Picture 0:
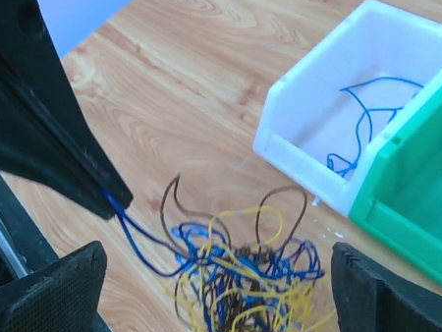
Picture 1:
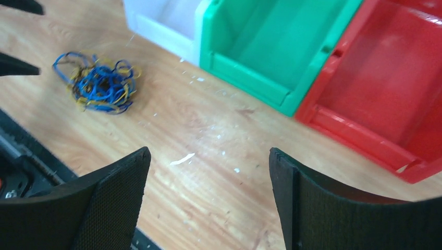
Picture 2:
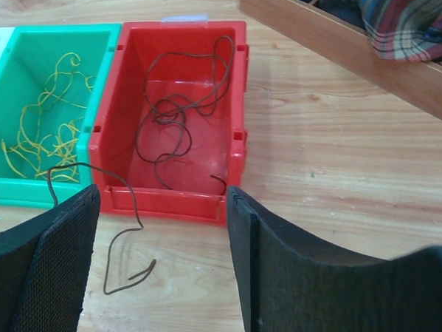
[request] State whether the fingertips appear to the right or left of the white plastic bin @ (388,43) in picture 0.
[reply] left
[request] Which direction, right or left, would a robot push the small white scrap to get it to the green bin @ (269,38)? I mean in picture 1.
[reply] right
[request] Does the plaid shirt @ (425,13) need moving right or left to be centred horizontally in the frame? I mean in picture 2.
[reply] left
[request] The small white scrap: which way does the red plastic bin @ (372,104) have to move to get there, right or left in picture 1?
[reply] left
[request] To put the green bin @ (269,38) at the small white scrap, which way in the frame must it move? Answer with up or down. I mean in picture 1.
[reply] down
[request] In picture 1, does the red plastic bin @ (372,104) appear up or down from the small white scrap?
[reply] up
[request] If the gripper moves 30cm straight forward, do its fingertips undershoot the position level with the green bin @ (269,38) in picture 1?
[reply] Nope.
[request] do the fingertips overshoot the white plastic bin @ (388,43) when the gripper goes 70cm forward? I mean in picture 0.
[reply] Yep.
